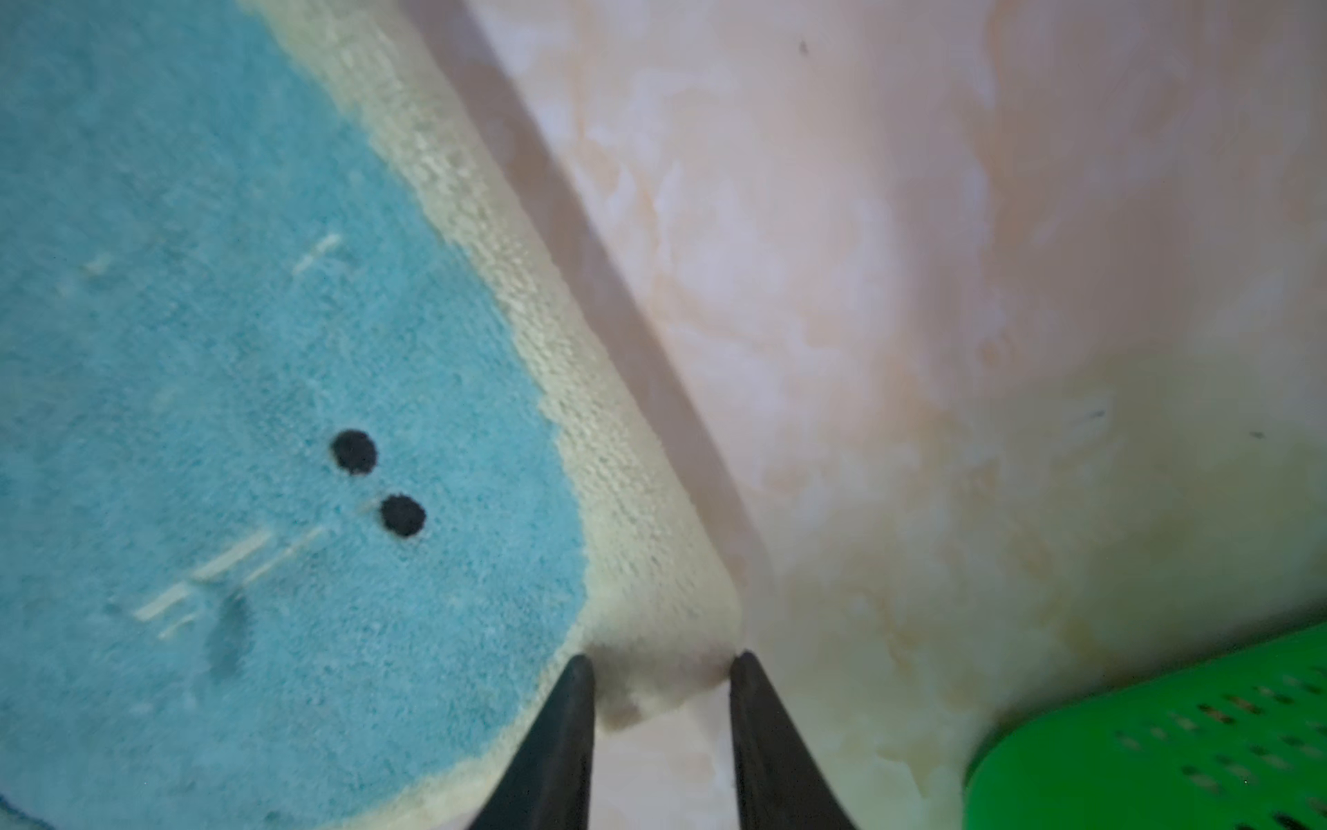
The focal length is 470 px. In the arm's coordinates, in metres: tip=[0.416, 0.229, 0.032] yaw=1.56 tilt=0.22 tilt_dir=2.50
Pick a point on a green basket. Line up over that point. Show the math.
Green basket: pixel (1200, 748)
Where the gripper would land: (645, 620)
Gap right in the picture ≈ 0.124 m
Gap up in the picture ≈ -0.023 m
Picture right, in the arm's axes = (cos(yaw), sin(yaw)) = (cos(1.56), sin(1.56)) = (0.011, 1.000)
Picture up, in the arm's axes = (-sin(yaw), cos(yaw)) = (-1.000, 0.011)
Move = gap right · picture right + gap up · picture up = 0.124 · (0.011, 1.000) + (-0.023) · (-1.000, 0.011) = (0.024, 0.124) m
New position = tip + move = (0.416, 0.229) + (0.024, 0.124) = (0.440, 0.353) m
Distance to move = √(0.024² + 0.124²) = 0.126 m
Lined up already (within 0.02 m)? 0.126 ≥ 0.02, so no
